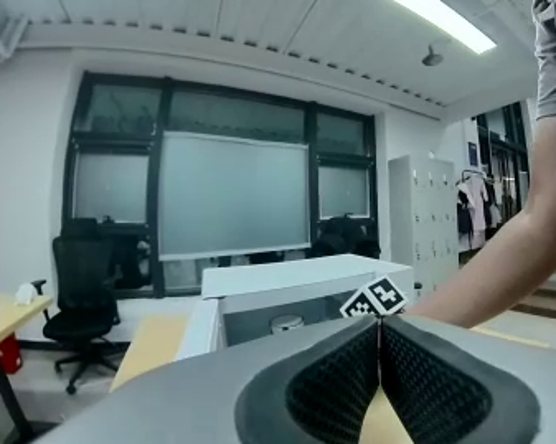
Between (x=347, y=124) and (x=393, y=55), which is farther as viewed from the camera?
(x=347, y=124)

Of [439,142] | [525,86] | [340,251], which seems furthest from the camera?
[439,142]

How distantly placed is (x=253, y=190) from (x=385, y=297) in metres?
2.764

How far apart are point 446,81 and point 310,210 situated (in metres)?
2.593

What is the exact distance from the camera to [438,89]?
276.1 centimetres

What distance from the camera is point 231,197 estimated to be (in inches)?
117.51

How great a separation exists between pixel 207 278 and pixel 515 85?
3.914m

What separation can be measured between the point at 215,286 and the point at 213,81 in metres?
2.860

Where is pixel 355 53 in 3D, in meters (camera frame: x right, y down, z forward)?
(0.734, -1.894, 2.344)

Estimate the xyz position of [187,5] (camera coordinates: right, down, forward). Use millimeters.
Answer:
(-985, -1843, 1892)

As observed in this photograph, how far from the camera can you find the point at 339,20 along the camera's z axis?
73.72 inches

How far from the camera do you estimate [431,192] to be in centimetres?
268.3

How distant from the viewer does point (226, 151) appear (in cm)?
295.9

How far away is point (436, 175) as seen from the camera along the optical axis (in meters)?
2.702

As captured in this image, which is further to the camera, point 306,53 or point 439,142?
point 439,142

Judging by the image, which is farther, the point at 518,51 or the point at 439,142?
the point at 439,142

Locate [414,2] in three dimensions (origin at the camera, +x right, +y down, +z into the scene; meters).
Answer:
(0.767, -1.477, 1.109)

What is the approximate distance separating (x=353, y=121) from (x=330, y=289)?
11.241 ft

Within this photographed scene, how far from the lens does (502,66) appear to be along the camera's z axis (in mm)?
1830

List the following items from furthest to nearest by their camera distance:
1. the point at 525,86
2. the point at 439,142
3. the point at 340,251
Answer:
the point at 439,142 → the point at 525,86 → the point at 340,251

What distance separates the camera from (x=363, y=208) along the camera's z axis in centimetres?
338.7

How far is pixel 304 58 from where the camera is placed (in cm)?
259.6

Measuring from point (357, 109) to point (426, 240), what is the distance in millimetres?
2064
